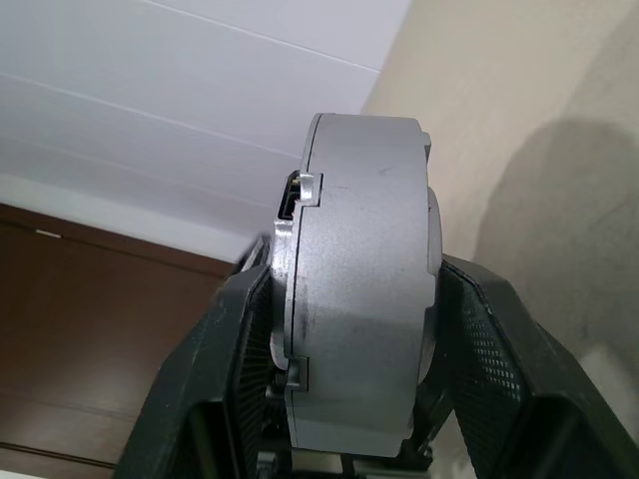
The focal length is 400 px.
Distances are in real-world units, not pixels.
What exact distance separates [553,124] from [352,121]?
11.5 cm

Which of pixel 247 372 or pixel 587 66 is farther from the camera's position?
pixel 587 66

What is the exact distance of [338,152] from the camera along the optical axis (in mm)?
99

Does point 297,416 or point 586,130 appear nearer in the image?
point 297,416

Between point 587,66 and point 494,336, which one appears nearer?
point 494,336

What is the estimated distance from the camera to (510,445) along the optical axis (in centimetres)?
6.3

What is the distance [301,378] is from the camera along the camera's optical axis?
0.085 meters

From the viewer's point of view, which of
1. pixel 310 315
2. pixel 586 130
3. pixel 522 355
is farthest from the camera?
pixel 586 130

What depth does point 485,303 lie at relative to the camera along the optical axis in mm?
70

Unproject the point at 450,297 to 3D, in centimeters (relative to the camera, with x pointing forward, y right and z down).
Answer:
(8.5, 2.9, 1.3)

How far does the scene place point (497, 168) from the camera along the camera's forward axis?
0.697 feet

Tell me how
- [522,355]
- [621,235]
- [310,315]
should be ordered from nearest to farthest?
[522,355] → [310,315] → [621,235]

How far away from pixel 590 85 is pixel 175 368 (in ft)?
0.593

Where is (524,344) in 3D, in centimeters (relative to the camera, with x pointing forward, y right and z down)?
(6.4, 3.4, 1.7)

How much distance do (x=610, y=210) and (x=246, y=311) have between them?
0.399 feet

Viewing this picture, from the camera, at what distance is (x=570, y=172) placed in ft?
0.500

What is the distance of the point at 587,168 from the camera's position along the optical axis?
14.3 centimetres

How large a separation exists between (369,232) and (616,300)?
8.0 cm

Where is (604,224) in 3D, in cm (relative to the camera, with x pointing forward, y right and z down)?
(12.6, 9.3, -0.5)

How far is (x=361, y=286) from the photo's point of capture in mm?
84

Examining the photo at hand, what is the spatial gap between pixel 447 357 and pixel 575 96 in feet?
0.459

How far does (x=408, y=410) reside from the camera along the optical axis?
0.284 feet

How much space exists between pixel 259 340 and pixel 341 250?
0.084 feet
